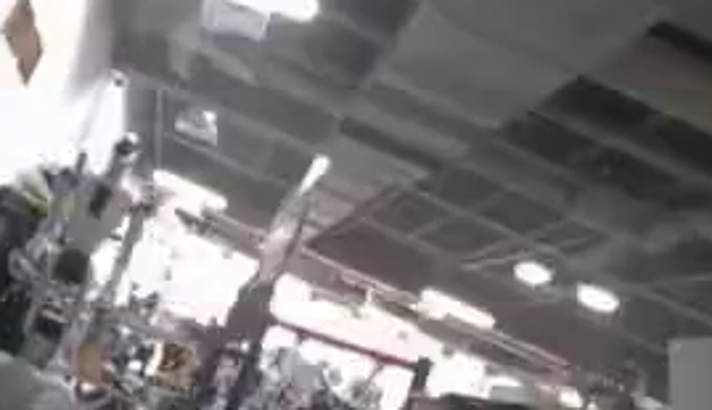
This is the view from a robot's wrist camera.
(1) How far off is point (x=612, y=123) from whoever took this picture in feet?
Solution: 21.6
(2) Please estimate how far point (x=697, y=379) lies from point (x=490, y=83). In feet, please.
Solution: 13.3
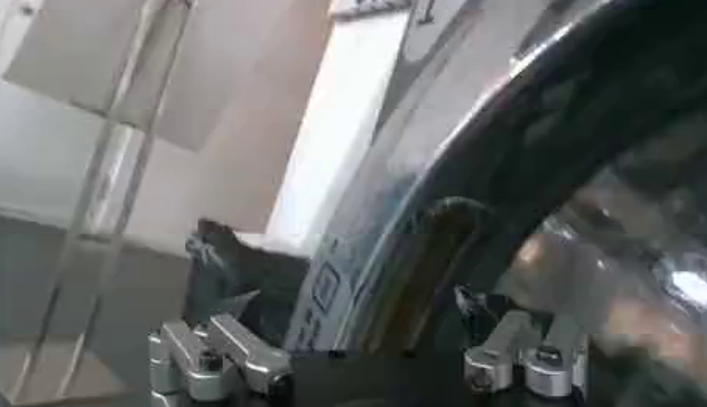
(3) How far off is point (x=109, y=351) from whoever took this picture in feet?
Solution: 4.8
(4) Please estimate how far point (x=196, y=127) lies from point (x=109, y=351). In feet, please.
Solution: 2.3
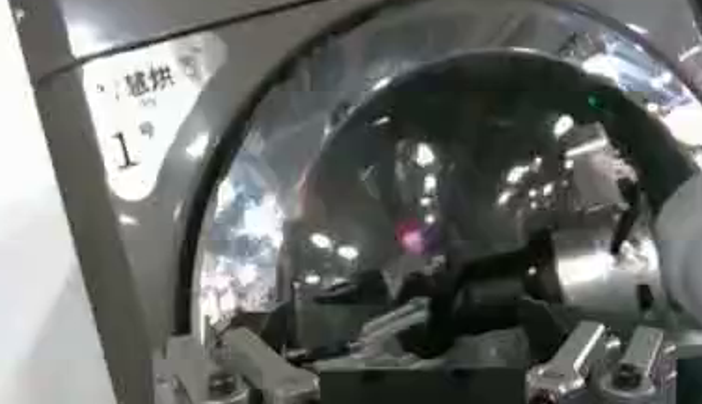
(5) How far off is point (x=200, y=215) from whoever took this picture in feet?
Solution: 1.7
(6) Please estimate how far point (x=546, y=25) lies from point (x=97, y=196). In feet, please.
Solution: 1.4
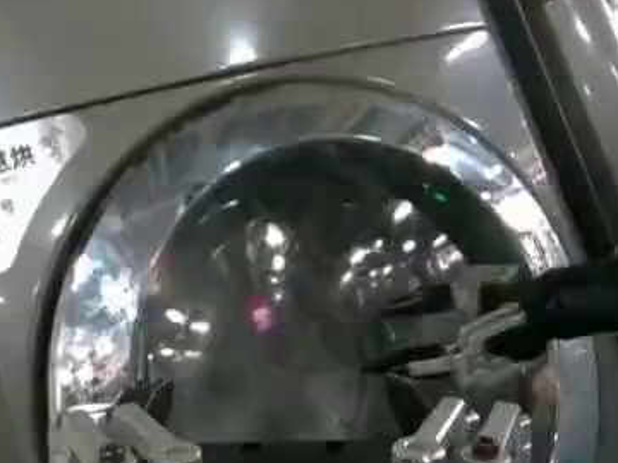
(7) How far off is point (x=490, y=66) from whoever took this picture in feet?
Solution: 2.2
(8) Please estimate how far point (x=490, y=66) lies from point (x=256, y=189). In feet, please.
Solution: 1.1
